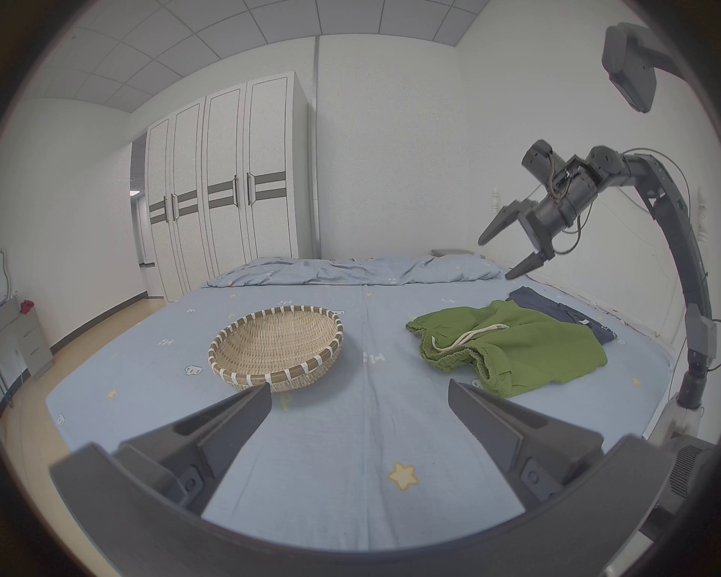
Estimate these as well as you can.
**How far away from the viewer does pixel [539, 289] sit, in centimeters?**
76.8 centimeters

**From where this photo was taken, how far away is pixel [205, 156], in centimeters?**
108.2 centimeters

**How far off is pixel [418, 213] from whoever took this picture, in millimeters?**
1818 millimeters

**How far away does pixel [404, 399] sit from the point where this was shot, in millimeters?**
300 millimeters

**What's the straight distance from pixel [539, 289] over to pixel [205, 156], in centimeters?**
237.0 centimeters

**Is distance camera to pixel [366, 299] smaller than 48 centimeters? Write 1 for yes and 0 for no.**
0

